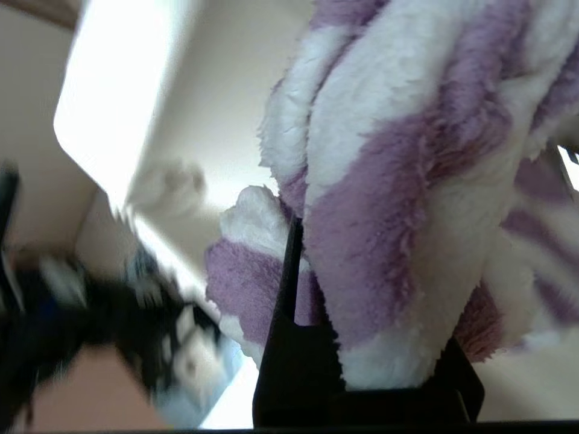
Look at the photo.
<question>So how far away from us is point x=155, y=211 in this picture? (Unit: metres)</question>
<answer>Roughly 0.355m from the viewpoint.</answer>
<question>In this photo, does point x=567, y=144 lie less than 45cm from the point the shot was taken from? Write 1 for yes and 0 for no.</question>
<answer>1</answer>
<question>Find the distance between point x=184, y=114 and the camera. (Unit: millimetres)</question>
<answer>About 351mm.</answer>
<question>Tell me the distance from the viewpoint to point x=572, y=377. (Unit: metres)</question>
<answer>Depth: 0.251m.</answer>
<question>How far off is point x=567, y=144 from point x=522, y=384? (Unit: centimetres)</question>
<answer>approx 17.6cm</answer>
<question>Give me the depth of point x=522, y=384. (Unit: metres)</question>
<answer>Maybe 0.270m.</answer>
